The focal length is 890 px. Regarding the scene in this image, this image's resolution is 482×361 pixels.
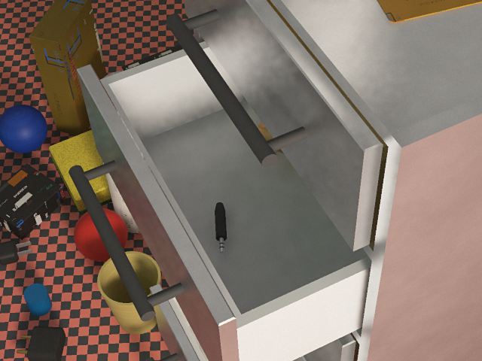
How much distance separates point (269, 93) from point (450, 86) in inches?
5.46

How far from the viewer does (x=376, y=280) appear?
0.574 meters

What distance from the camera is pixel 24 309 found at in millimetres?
1079

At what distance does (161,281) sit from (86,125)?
0.916 ft

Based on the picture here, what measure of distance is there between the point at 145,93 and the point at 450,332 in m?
0.310

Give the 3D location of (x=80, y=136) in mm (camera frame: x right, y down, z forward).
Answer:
(-218, -60, 1206)

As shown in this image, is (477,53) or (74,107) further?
(74,107)

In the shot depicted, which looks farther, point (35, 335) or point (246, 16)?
point (35, 335)

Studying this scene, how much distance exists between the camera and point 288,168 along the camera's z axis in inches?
29.41

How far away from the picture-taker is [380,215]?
0.527 meters

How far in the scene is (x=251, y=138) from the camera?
55.1 cm

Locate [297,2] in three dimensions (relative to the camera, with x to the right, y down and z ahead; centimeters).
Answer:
(3.4, -10.8, 54.1)

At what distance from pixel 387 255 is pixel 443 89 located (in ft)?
0.373

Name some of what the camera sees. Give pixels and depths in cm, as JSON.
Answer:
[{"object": "ball", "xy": [22, 128], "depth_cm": 118.5}, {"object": "cup", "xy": [120, 294], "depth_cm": 105.8}]

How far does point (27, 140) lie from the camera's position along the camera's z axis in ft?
3.909

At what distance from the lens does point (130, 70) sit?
0.715 meters

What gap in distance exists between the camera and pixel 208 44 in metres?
0.677

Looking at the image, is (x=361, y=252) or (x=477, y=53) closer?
(x=477, y=53)
